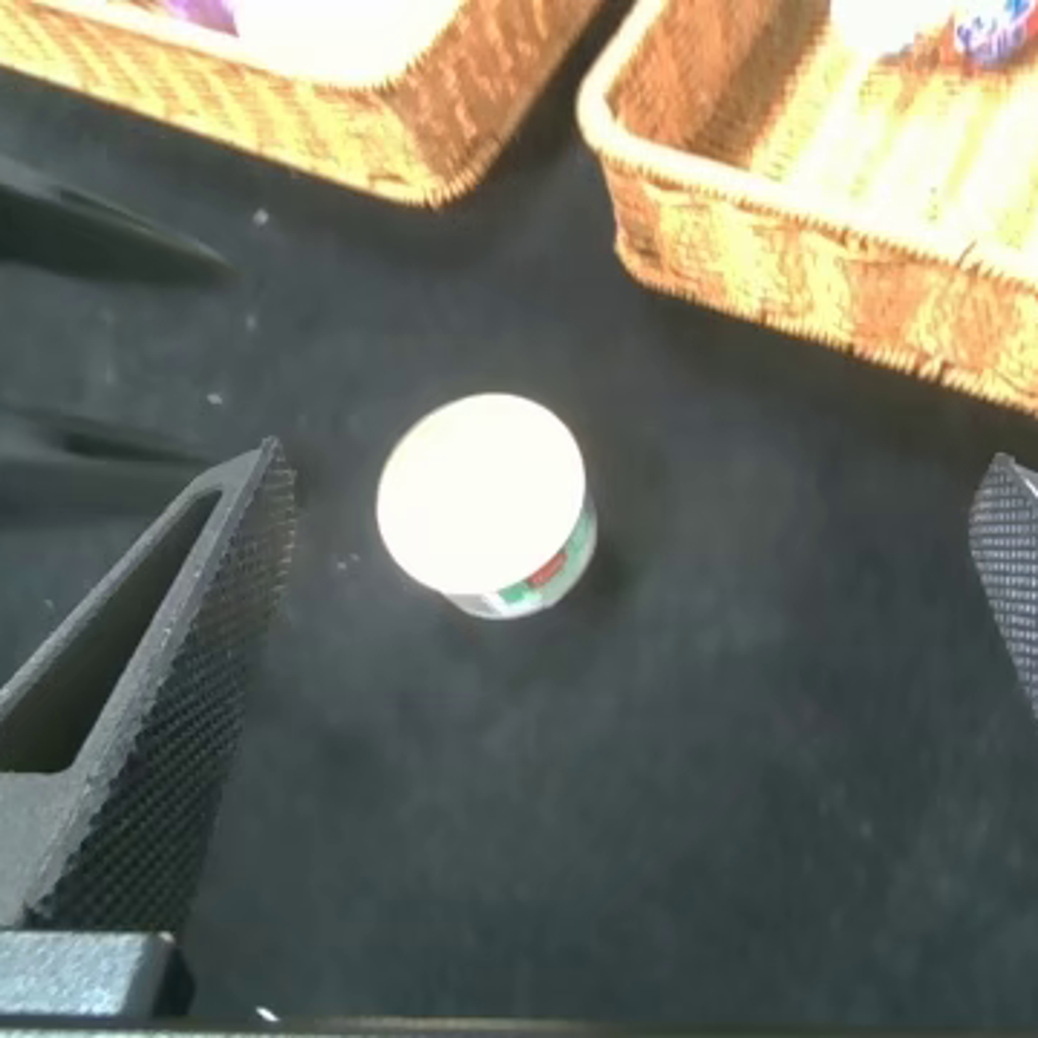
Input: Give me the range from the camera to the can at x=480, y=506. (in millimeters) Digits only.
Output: 293
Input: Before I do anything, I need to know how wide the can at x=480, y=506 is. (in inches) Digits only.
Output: 2.7
